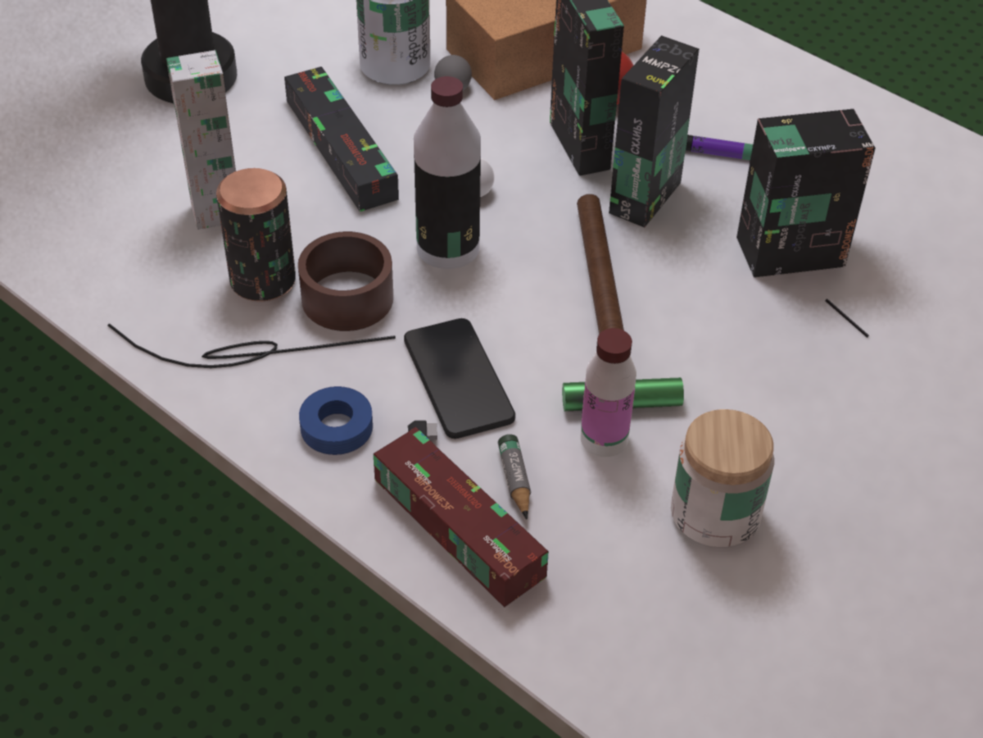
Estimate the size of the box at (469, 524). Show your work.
True size: about 18.1 cm
Endpoints: (387, 444), (533, 586)
Apparent size = sqrt((533 - 387)^2 + (586 - 444)^2) = 204 px
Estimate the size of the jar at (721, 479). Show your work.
True size: about 11.8 cm
Endpoints: (706, 544), (737, 411)
Apparent size = sqrt((737 - 706)^2 + (544 - 411)^2) = 137 px
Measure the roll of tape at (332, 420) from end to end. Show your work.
True size: about 6.5 cm
Endpoints: (300, 423), (372, 418)
Apparent size = sqrt((372 - 300)^2 + (423 - 418)^2) = 72 px
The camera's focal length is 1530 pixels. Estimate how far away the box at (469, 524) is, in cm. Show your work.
Distance = focal length * true size / apparent size = 1530 * 18.1 / 204 = 135.8 cm
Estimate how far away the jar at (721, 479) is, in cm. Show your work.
Distance = focal length * true size / apparent size = 1530 * 11.8 / 137 = 131.8 cm
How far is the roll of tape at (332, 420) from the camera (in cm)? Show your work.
Distance = focal length * true size / apparent size = 1530 * 6.5 / 72 = 138.1 cm
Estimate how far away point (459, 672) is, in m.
2.04
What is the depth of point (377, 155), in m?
1.61
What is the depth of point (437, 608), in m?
1.27
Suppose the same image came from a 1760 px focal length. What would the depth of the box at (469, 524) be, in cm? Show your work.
Distance = focal length * true size / apparent size = 1760 * 18.1 / 204 = 156.2 cm
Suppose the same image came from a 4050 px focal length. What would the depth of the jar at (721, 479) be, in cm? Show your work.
Distance = focal length * true size / apparent size = 4050 * 11.8 / 137 = 348.8 cm
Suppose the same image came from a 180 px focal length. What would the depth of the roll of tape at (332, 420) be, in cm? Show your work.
Distance = focal length * true size / apparent size = 180 * 6.5 / 72 = 16.2 cm
